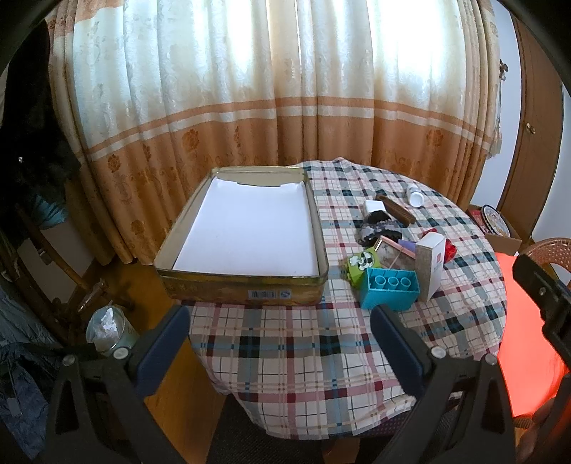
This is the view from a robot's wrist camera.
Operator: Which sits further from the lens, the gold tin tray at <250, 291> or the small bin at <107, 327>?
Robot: small bin
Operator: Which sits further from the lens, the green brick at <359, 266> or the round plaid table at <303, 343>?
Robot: green brick
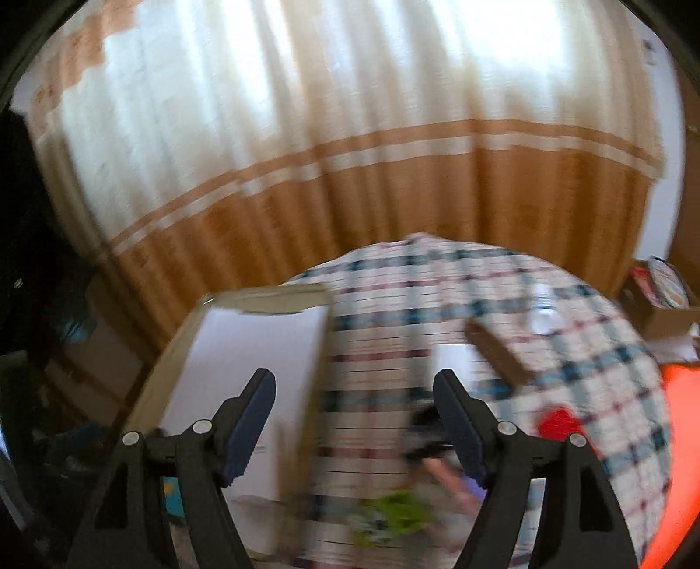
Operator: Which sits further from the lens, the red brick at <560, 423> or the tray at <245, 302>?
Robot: tray
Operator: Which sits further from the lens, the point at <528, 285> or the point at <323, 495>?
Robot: point at <528, 285>
